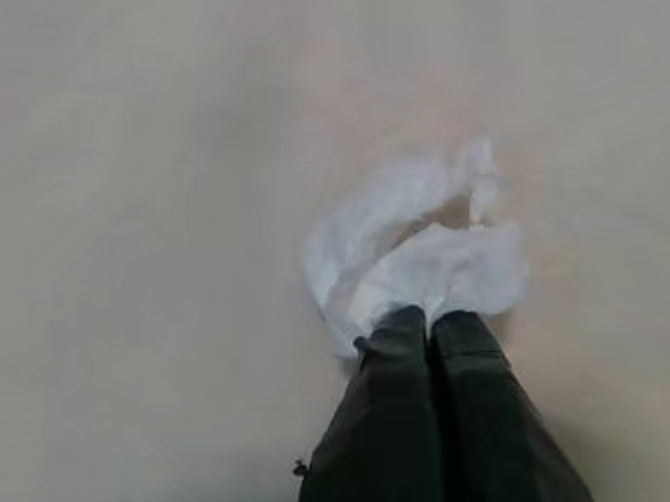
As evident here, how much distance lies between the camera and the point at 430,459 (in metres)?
0.067

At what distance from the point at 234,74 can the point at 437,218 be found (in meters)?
0.073

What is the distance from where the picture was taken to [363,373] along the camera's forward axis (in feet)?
0.269

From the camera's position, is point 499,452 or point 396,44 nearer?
point 499,452

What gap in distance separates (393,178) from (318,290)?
2.3cm

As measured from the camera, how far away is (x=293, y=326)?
12.2 centimetres

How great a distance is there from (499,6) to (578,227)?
69mm

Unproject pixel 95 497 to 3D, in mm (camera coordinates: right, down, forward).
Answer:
(-37, 38, 110)

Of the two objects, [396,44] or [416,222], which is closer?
[416,222]

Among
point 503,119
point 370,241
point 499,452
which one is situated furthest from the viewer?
point 503,119

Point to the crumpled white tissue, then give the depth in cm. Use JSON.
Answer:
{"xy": [409, 250], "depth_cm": 10.6}

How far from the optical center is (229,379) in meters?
0.119

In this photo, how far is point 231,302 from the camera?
13.0 cm

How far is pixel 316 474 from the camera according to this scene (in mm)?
71

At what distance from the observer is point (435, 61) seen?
0.515 feet

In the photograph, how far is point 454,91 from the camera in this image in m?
0.149

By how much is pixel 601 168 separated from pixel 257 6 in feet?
0.321

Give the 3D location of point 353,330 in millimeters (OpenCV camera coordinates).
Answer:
(3, 12, 107)
